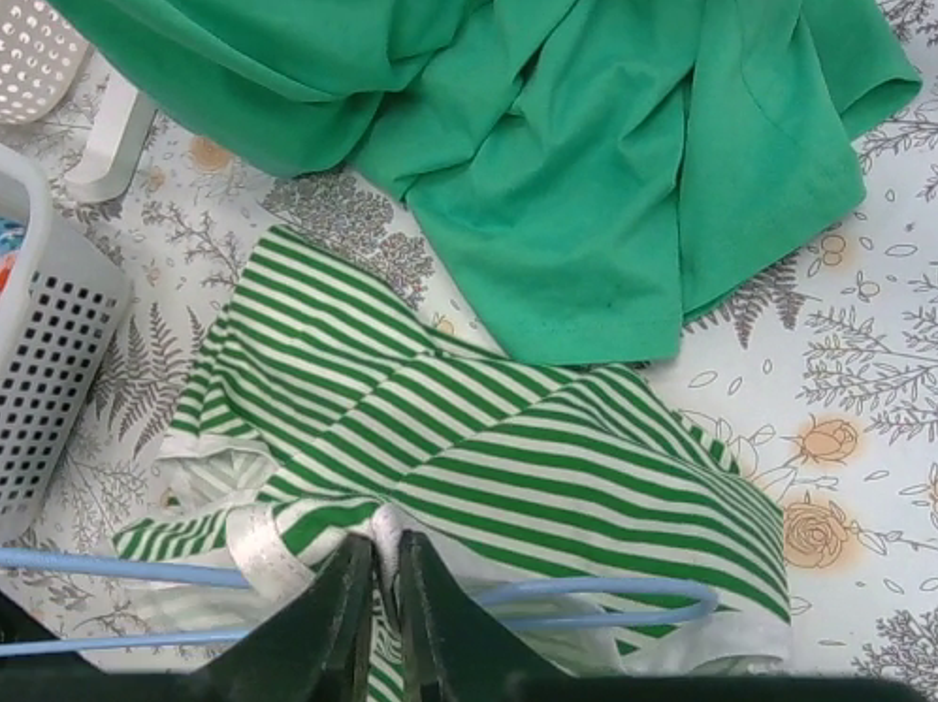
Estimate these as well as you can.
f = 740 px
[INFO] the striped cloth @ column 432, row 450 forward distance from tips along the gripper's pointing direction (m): 0.13
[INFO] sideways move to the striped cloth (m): right: 0.02
